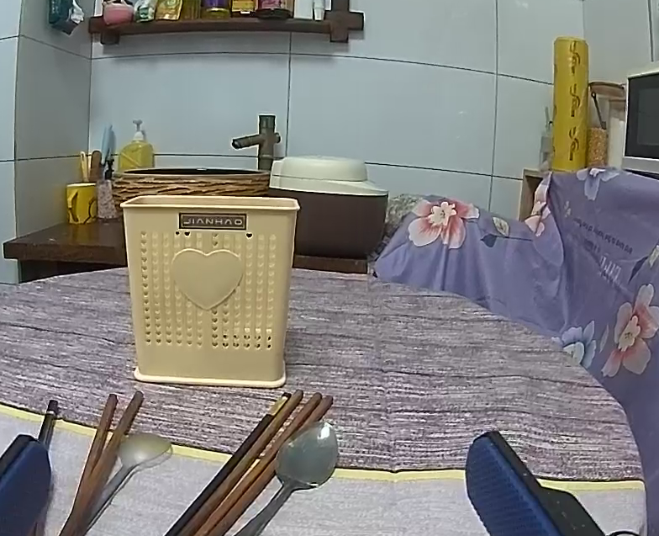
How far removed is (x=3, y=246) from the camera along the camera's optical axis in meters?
0.973

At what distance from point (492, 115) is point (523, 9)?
352 mm

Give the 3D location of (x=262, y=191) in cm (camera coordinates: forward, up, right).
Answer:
(109.1, 16.4, -14.1)

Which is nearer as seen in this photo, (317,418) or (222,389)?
(317,418)

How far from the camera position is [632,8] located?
104.8 cm

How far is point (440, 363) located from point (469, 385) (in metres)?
0.052

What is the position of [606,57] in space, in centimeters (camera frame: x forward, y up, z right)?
(121.7, 58.5, 79.4)

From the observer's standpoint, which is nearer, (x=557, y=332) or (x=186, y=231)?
(x=186, y=231)

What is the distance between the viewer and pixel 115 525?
0.790ft

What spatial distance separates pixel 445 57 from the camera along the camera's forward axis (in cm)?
135.8

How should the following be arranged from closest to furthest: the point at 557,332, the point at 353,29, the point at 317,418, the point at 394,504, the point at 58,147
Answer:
the point at 394,504 < the point at 317,418 < the point at 557,332 < the point at 58,147 < the point at 353,29

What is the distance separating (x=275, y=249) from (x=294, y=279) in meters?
0.376

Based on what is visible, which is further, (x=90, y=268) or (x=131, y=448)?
(x=90, y=268)

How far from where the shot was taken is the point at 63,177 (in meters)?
1.243

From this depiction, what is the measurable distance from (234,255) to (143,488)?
0.628ft

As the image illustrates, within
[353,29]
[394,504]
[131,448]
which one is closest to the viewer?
[394,504]

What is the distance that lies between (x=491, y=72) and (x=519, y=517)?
1.483 meters

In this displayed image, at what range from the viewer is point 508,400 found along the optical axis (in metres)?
0.415

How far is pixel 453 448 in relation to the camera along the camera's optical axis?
0.347 meters

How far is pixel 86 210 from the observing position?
125.3 centimetres

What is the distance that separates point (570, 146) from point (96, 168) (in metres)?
1.277

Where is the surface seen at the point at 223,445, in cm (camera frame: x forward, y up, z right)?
(33.7, -12.3, -7.2)

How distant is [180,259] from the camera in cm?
39.4
